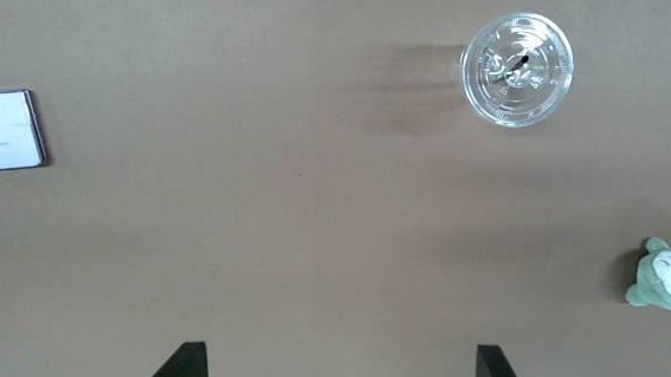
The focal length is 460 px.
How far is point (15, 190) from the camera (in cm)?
54.2
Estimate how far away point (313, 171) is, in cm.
55.5
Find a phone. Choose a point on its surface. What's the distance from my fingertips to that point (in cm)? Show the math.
Where the fingertips would meet: pixel (346, 356), depth ≈ 16.4 cm
Phone: pixel (17, 130), depth ≈ 51.0 cm
Ahead = object depth - fingertip depth = 51.0 - 16.4 = 34.6 cm
Right of the fingertips ≈ -39.4 cm
Down from the fingertips ≈ -12.6 cm
Straight-line distance = sqrt(ahead^2 + right^2 + down^2) = sqrt(34.6^2 + (-39.4)^2 + (-12.6)^2) = 53.9 cm
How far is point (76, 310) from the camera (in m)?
0.585
